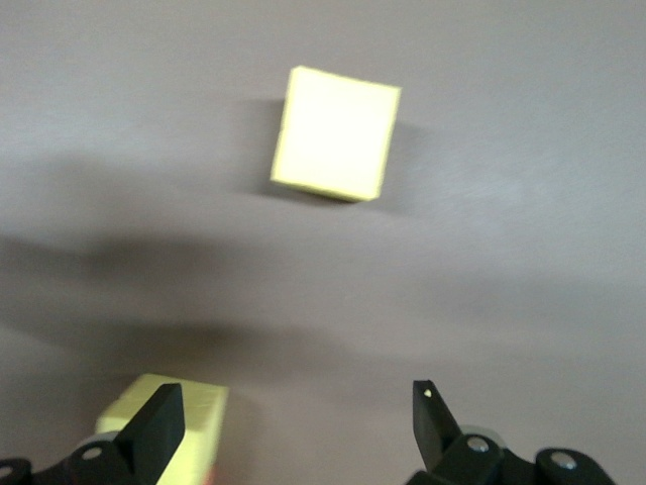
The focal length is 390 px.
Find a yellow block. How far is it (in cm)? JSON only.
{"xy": [337, 125], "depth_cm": 22.2}
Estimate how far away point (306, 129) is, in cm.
22.1
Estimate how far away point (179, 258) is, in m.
0.276
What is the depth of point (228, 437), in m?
0.287
